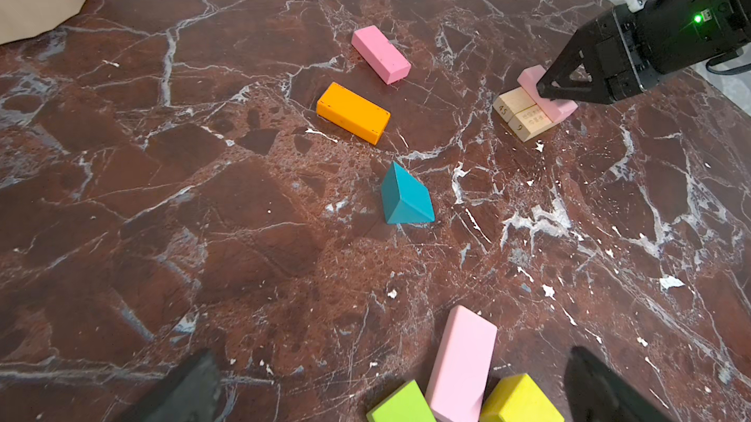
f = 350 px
Prompt: Are my jaws positioned on the left of the top pink bar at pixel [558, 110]? Write 1 for yes and 0 for no.
Response: 1

Prompt: Is the yellow cube at pixel [520, 417] located at a straight-line distance of at most 10 cm from the gripper's fingertips? Write 1 for yes and 0 for no.
Response: 0

Prompt: Does pushing the gripper 20 cm ahead make its fingertips overshoot the top pink bar? Write 1 for yes and 0 for no.
Response: 0

